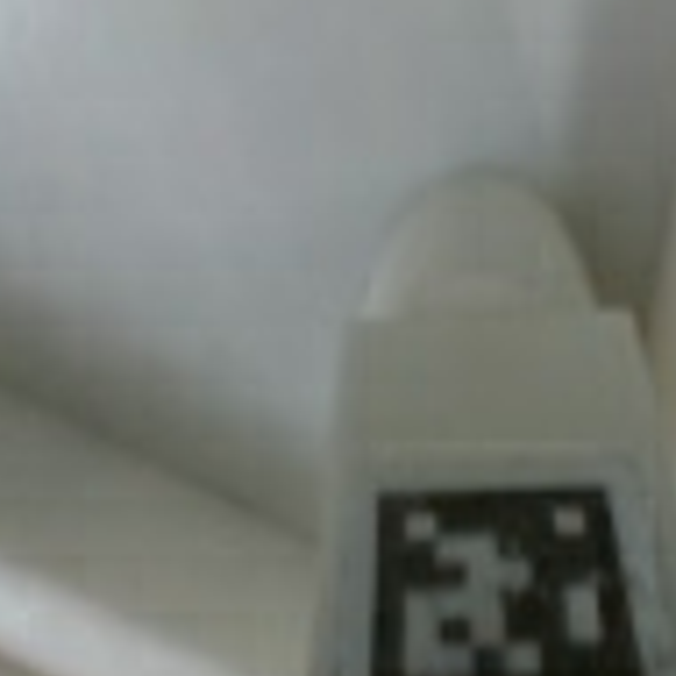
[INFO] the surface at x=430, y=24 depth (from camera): 14.0 centimeters.
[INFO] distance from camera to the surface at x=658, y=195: 14.0 centimeters.
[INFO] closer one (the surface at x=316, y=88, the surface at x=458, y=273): The surface at x=458, y=273.
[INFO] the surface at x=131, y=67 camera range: 14.5 centimeters.
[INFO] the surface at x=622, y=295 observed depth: 14.3 centimeters.
